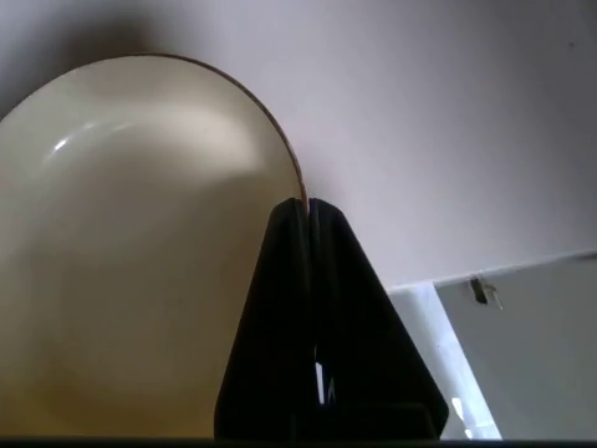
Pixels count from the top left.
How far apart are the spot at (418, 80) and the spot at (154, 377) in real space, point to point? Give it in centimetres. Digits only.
16.5
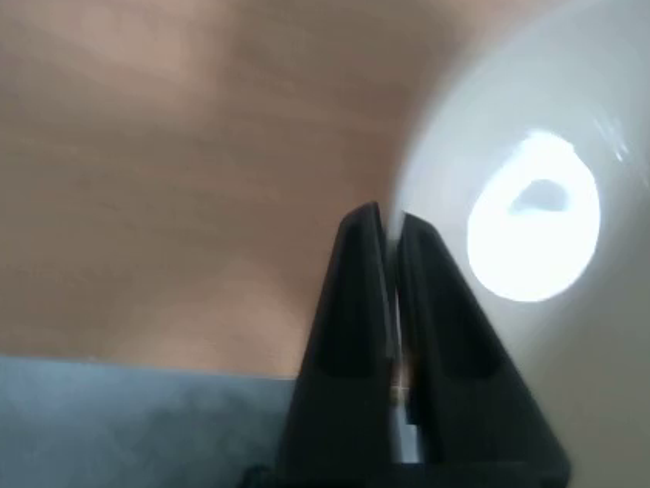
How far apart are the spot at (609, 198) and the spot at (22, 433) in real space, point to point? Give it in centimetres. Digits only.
88.7
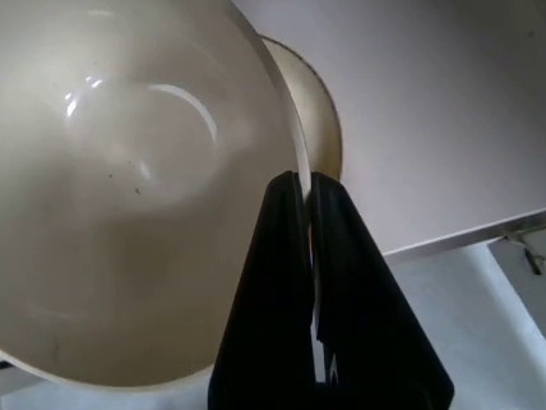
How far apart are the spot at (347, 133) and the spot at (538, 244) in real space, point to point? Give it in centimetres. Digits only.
24.2
